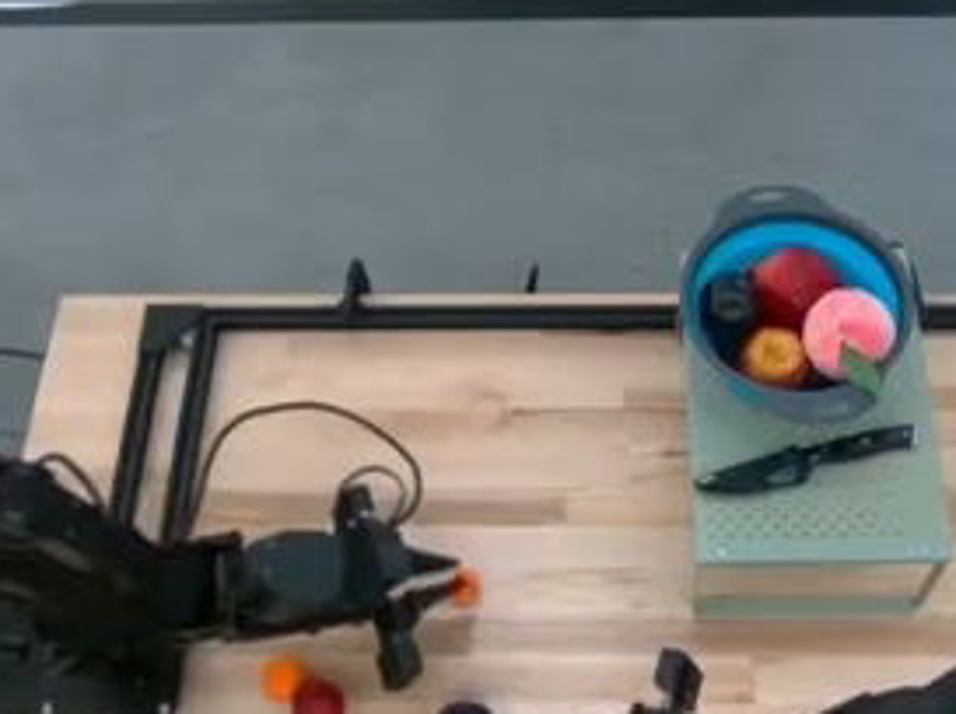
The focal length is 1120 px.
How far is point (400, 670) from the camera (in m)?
0.93
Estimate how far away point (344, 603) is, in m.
0.93
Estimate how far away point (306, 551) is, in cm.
85.8
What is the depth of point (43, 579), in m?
0.84
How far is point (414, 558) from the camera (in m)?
1.00
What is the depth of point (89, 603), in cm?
89.1
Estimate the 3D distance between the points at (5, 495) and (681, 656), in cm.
46.9
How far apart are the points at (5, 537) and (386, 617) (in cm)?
32.7
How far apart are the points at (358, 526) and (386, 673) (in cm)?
12.9
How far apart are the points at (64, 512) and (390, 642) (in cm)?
28.9
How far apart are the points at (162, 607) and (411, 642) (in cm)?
20.2
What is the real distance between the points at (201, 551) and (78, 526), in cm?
13.7
